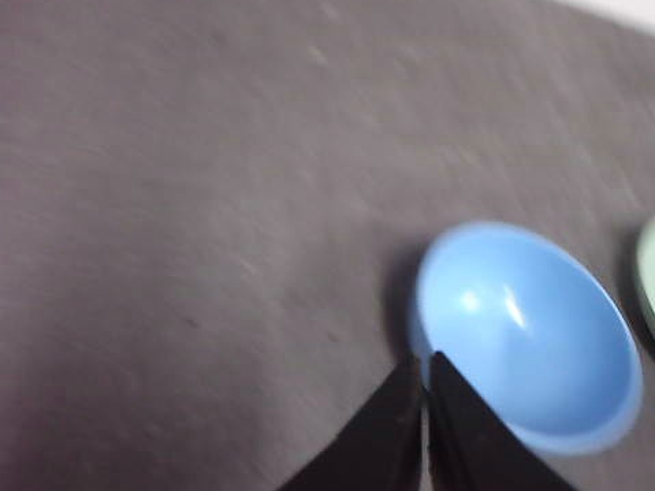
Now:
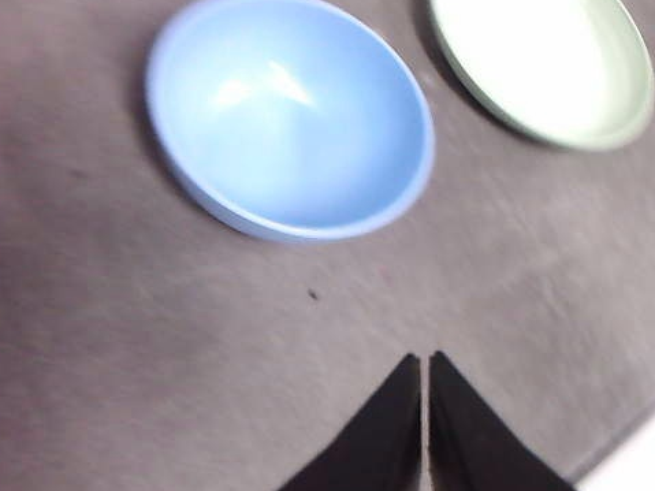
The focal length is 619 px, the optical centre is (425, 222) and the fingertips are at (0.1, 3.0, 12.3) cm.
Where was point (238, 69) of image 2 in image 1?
[477, 286]
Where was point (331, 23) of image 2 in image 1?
[562, 269]
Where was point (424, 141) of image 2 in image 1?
[631, 385]
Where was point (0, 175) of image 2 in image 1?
[279, 323]
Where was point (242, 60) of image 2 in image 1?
[482, 280]
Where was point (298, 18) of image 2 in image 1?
[536, 257]
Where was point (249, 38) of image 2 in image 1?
[493, 264]
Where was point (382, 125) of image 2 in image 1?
[589, 362]
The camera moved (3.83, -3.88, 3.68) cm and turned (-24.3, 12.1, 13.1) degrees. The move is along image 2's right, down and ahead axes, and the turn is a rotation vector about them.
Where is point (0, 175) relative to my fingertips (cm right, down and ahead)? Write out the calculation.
In image 1: (279, 323)
Lens distortion: small
Corrected for the turn = (279, 323) rotated by (24.3, -12.1, -13.1) degrees = (127, 105)
Parallax in x = 127 - 0 = 127 px
Pixels from centre = 127 - 425 = -298 px
Depth = (focal length * move right - pixels from centre * move ahead) / parallax = (619 * 3.83 - (-298) * 3.68) / 127 = (2370.77 - (-1096.64)) / 127 = 3467.41 / 127 = 27.3 cm
Right of the camera ~ -18.6 cm
Down from the camera ~ -2.0 cm
Offset = (right, down, depth) - fingertips = (-18.6, -2.0, 27.3) - (0.1, 3.0, 12.3) = (-18.7, -5.0, 15.0) cm
If I closed now, would that point be between the fingertips? no
